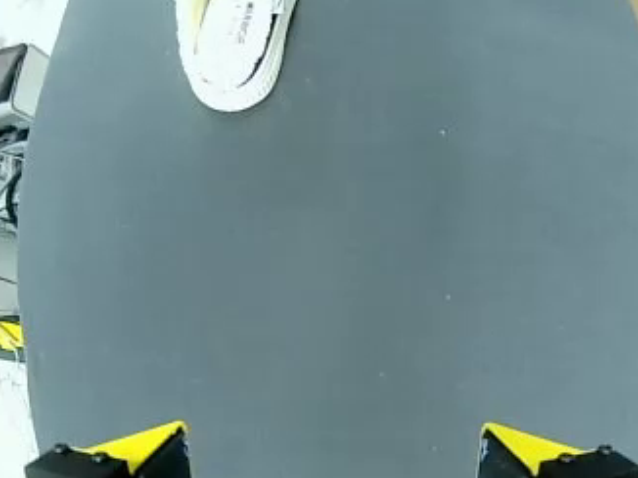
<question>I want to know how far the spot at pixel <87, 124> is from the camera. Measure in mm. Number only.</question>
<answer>354</answer>
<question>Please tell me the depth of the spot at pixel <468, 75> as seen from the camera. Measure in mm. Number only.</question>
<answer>339</answer>
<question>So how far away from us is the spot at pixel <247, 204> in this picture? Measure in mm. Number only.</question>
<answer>337</answer>
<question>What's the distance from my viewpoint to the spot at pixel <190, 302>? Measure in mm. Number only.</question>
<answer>332</answer>
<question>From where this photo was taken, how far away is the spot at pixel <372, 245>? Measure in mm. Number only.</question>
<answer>329</answer>
